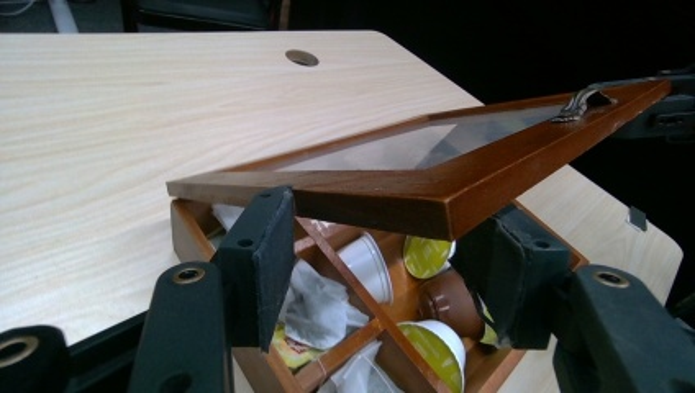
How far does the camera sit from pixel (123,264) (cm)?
approximately 23 cm
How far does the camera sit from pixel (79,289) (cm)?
approximately 21 cm
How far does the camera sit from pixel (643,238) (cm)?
approximately 44 cm
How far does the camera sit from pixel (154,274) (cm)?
approximately 23 cm
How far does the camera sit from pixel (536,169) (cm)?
approximately 9 cm
